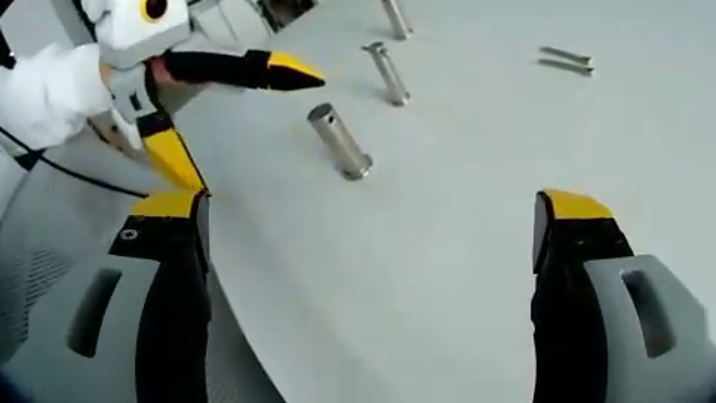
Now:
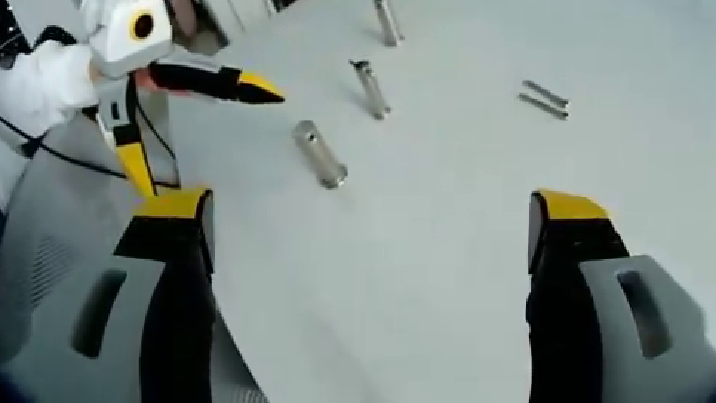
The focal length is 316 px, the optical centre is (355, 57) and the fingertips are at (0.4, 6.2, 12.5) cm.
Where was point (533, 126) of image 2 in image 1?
[556, 88]
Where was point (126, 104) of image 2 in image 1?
[148, 92]
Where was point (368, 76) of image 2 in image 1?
[384, 57]
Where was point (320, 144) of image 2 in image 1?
[342, 130]
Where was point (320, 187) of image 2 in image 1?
[343, 179]
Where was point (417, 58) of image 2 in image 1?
[429, 45]
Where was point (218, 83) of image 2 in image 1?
[245, 69]
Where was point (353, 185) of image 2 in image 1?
[378, 175]
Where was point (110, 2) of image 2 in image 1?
out of view
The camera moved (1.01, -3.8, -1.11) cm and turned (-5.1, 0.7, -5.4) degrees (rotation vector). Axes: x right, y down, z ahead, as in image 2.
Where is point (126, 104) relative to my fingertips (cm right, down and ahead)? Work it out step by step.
Same point in image 1: (148, 92)
Lens distortion: too large to triangulate
Estimated depth ≈ 20.5 cm
Right of the camera ≈ -18.6 cm
Down from the camera ≈ 3.8 cm
From the fingertips = (right, down, depth) - fingertips = (-18.6, 3.8, 20.5) - (0.4, 6.2, 12.5) = (-19.0, -2.4, 8.0) cm
Between the fingers? no
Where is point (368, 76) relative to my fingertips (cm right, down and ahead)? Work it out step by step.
Same point in image 1: (384, 57)
Lens distortion: small
Without the rotation = (384, 57) rotated by (5.1, -0.7, 5.4) degrees = (381, 31)
Parallax in y = 31 - 76 = -45 px
Pixels from centre = 31 - 57 = -26 px
Depth = (focal length * move down - pixels from centre * move ahead) / parallax = (316 * (-3.8) - (-26) * (-1.11)) / (-45) = (-1200.8 - 28.86) / (-45) = -1229.66 / (-45) = 27.3 cm
Right of the camera = (x - centre x) * depth / focal length = (368 - 355) * 27.3 / 316 = 1.1 cm
Down from the camera = (y - centre y) * depth / focal length = (76 - 57) * 27.3 / 316 = 1.6 cm
From the fingertips = (right, down, depth) - fingertips = (1.1, 1.6, 27.3) - (0.4, 6.2, 12.5) = (0.7, -4.6, 14.8) cm
Between the fingers? no
